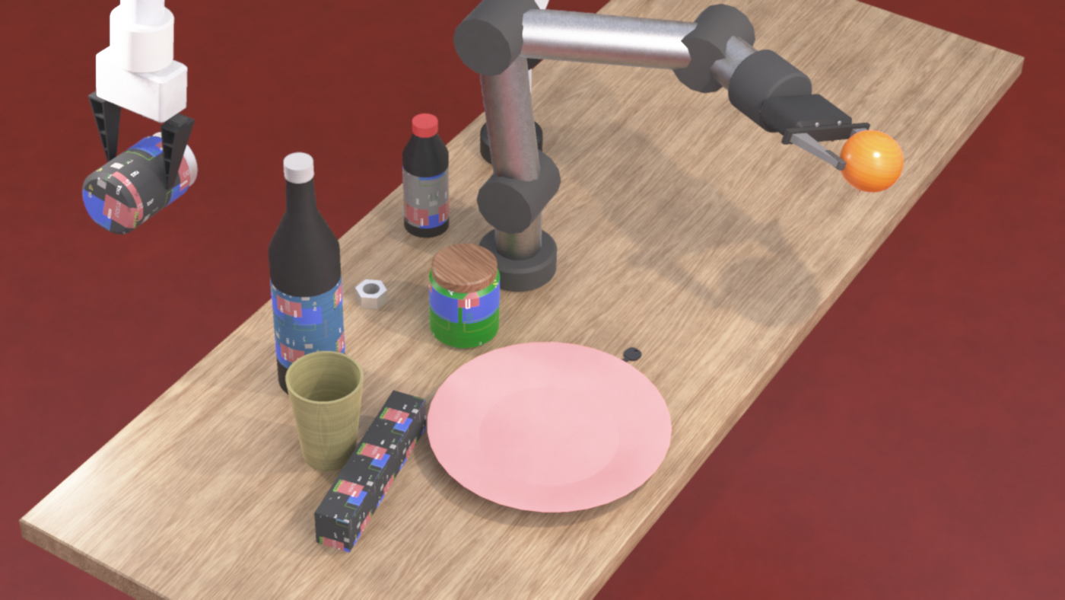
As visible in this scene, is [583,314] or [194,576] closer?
[194,576]

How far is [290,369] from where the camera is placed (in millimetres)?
2195

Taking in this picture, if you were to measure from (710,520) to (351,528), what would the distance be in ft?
3.428

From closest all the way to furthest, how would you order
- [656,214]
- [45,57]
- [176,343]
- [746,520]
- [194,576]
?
1. [194,576]
2. [656,214]
3. [746,520]
4. [176,343]
5. [45,57]

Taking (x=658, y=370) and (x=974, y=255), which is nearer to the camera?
(x=658, y=370)

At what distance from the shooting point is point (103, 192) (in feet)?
7.818

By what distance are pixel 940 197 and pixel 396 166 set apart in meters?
0.957

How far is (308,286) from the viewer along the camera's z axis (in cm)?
221.4

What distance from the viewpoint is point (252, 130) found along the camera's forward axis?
3.783m

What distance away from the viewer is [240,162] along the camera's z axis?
3709 millimetres

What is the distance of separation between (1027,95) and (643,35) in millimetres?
1809

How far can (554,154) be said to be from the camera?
2676 mm

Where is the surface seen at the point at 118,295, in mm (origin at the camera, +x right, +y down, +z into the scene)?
(-677, -8, 3430)

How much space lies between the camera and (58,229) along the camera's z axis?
3556mm

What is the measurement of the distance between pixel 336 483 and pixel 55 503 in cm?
30.0

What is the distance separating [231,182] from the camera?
366.5 centimetres

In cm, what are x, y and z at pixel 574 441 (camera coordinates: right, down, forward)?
(4.6, 15.3, 227.5)
